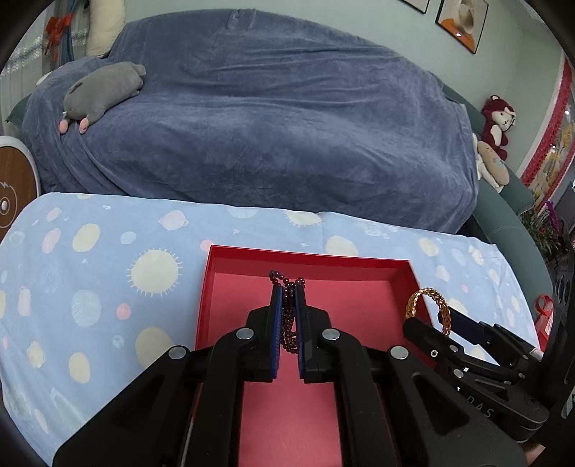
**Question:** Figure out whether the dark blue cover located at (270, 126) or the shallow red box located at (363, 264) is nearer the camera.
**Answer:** the shallow red box

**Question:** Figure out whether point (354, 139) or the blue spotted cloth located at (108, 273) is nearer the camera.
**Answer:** the blue spotted cloth located at (108, 273)

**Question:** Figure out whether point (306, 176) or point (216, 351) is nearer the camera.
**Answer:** point (216, 351)

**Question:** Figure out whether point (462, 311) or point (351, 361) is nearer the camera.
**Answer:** point (351, 361)

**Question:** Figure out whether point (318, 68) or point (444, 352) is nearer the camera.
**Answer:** point (444, 352)

